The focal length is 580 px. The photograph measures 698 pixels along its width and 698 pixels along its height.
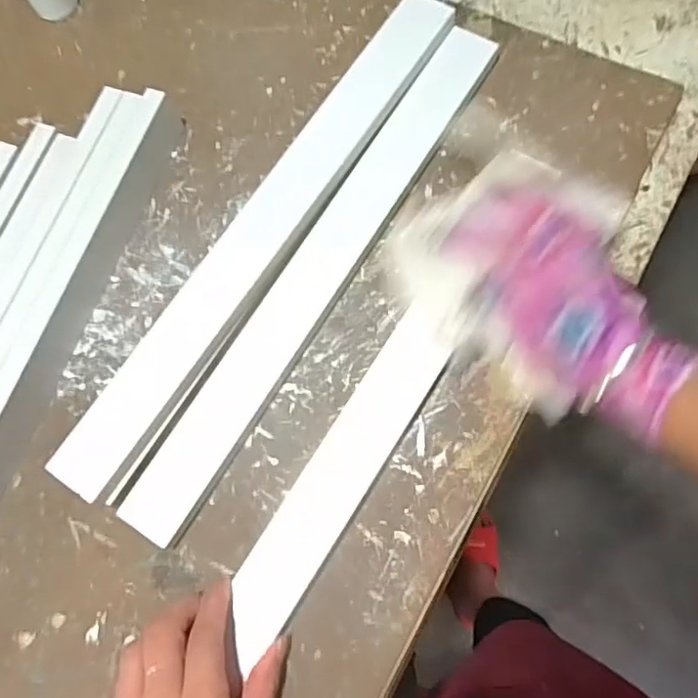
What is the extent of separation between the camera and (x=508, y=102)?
45.2 cm

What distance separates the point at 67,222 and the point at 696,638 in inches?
52.29

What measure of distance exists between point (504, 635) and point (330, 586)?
44.7 centimetres

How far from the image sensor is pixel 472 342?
37.2cm

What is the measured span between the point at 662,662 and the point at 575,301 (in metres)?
1.18

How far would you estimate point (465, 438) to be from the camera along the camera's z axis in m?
0.38

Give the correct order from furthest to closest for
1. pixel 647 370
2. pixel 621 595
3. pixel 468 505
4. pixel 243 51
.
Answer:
pixel 621 595
pixel 243 51
pixel 468 505
pixel 647 370

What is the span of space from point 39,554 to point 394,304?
0.965 ft

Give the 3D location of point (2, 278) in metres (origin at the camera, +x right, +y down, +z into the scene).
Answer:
(-0.238, -0.049, 0.398)

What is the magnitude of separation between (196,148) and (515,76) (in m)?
0.26

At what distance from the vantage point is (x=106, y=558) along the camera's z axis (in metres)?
0.38

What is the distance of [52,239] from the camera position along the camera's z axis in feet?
1.31

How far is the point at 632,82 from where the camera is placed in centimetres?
44.9

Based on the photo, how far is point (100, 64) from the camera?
0.49 m

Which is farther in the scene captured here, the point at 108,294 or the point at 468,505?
the point at 108,294

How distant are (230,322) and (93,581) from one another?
0.19 meters

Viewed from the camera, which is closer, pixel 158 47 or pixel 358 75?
pixel 358 75

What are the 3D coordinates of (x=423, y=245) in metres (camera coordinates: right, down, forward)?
(0.048, -0.066, 0.372)

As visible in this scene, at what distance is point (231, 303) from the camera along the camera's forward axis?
39.0 centimetres

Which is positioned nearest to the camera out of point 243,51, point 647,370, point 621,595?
point 647,370

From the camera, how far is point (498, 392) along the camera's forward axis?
1.274 feet

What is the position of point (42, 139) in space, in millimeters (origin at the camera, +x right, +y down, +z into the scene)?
(-225, -154, 426)

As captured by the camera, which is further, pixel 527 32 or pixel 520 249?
pixel 527 32
